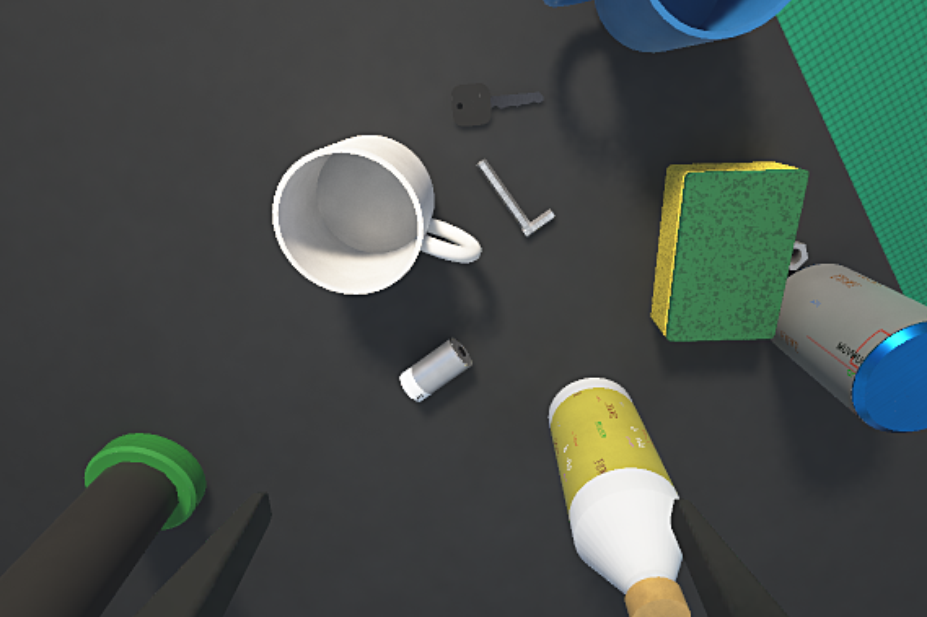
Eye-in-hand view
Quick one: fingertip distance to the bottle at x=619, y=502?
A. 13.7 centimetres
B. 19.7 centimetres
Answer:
B
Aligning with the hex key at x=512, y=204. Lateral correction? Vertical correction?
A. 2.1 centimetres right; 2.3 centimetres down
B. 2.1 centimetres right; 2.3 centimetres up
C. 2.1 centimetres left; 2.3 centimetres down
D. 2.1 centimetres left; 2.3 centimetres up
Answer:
B
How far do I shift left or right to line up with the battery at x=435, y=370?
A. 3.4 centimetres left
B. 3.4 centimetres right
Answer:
A
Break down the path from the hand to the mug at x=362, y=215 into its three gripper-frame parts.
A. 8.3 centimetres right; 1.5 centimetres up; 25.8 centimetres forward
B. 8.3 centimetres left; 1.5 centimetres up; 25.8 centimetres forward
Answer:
B
